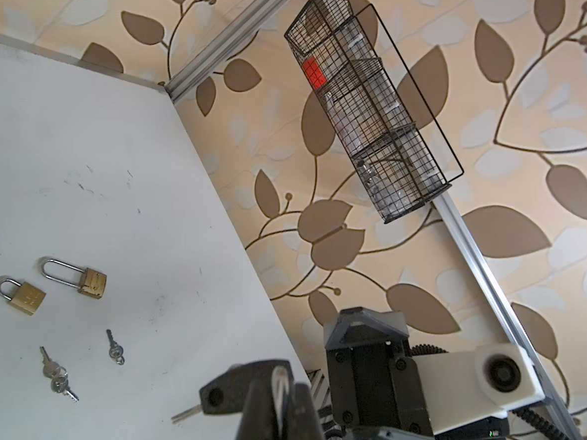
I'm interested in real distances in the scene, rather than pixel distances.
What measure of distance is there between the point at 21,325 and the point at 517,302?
2.516ft

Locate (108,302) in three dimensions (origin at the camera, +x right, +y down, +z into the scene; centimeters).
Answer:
(-23.5, 9.7, 41.5)

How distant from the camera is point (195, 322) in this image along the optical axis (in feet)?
1.73

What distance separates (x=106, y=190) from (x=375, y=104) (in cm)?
49.7

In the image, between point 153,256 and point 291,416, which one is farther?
point 153,256

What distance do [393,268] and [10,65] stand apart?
0.73 metres

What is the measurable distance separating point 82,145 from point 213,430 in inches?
16.99

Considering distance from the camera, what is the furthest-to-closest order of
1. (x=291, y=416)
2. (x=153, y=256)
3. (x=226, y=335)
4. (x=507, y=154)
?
(x=507, y=154) → (x=226, y=335) → (x=153, y=256) → (x=291, y=416)

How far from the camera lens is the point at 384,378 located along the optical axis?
24.9 centimetres

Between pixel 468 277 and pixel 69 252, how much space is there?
681 mm

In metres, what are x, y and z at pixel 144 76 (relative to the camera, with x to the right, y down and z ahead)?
(-0.334, -0.300, 0.724)

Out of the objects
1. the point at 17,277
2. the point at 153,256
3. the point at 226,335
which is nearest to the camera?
the point at 17,277

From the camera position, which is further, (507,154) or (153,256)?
(507,154)

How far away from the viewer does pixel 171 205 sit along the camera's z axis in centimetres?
60.2

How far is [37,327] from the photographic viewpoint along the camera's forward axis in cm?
33.8

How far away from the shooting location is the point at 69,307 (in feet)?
1.22

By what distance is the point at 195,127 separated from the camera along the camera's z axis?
830mm

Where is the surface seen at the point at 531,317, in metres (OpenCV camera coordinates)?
(0.444, 0.170, 0.643)

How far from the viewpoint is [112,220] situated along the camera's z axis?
475mm

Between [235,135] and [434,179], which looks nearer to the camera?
[434,179]

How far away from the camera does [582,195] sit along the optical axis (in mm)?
595

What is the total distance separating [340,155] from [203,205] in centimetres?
30.8

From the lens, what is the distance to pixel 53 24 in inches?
19.80
